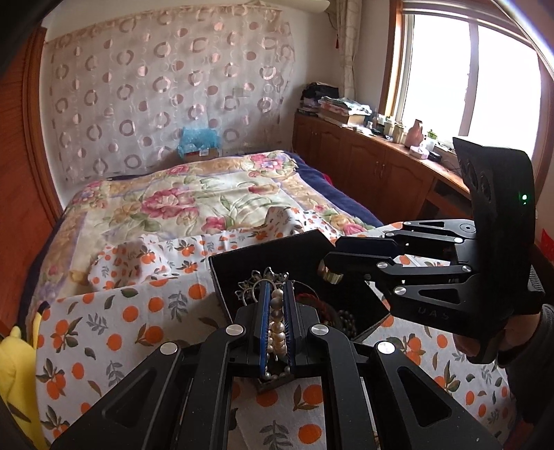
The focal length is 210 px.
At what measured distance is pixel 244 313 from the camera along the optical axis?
96 mm

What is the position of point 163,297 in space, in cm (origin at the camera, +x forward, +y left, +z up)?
(21.4, 13.0, -7.1)

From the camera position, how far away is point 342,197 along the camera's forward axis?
1.027 m

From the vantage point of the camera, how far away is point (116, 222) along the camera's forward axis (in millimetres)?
739

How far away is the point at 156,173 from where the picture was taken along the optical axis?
1.084 m

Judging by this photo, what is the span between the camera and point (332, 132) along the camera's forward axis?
159.8 centimetres

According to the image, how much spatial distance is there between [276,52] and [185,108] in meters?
0.974

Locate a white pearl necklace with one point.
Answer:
[277, 322]

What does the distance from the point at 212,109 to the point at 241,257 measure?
187.9 centimetres

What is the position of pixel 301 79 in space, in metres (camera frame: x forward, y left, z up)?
(1.701, -0.248, 1.565)

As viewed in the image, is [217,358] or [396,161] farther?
[396,161]

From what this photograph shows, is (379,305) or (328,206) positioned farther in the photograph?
(328,206)

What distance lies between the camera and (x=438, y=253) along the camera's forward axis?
0.460 feet

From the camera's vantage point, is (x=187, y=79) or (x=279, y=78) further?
(x=279, y=78)

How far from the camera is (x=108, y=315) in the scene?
0.179 meters

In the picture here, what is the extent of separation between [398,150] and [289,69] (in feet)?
4.302

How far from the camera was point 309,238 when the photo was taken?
9.32 inches

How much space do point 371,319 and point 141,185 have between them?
1.211 meters

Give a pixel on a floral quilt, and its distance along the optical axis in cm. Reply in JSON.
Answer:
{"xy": [194, 201], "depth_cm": 89.9}
